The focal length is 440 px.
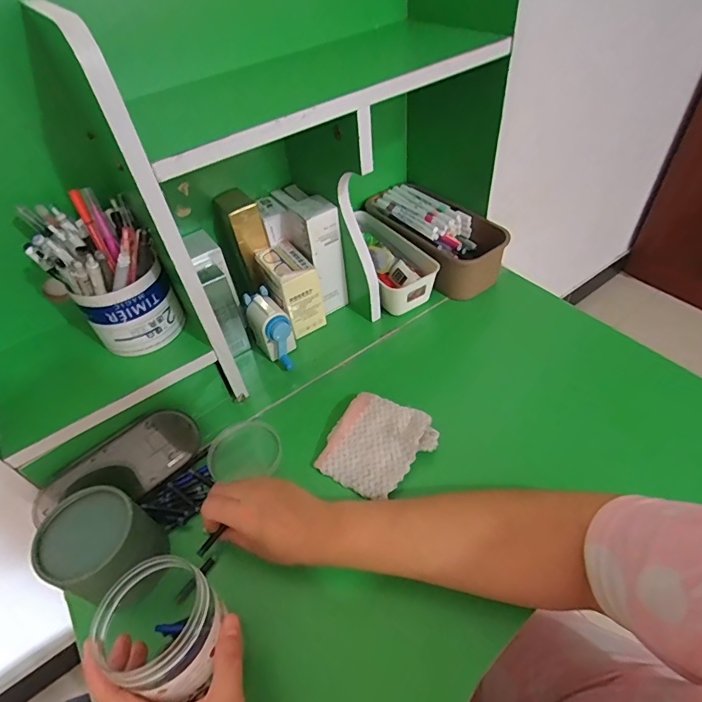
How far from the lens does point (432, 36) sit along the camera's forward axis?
1.873 ft

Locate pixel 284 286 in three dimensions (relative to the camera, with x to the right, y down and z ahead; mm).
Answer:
(-86, -83, 569)

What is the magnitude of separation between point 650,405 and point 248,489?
53.7 centimetres

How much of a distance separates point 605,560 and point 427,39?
24.26 inches

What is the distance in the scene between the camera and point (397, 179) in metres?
0.77

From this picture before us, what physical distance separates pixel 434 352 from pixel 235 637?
19.66 inches

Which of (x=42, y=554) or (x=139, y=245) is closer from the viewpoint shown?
(x=42, y=554)

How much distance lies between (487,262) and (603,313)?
1.27 metres

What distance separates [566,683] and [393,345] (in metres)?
0.47

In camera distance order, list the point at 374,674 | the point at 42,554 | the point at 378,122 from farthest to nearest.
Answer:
the point at 378,122
the point at 374,674
the point at 42,554

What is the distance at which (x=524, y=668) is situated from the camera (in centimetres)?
49.4

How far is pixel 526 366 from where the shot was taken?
0.68 meters

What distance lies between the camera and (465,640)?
43.1 centimetres

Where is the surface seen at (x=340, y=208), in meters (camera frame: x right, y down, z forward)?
(-0.014, -0.181, 0.563)

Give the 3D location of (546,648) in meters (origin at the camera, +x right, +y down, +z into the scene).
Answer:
(0.218, 0.332, 0.494)

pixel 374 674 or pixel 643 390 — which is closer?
pixel 374 674

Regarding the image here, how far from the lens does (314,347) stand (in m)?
0.64

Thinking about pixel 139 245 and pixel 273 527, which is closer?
pixel 273 527

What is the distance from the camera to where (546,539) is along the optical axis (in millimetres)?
350

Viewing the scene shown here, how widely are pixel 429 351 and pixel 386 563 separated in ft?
1.30

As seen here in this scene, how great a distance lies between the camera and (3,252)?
0.50m

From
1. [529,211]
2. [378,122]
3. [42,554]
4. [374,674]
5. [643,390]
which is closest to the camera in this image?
[42,554]

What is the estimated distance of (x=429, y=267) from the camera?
2.087 ft
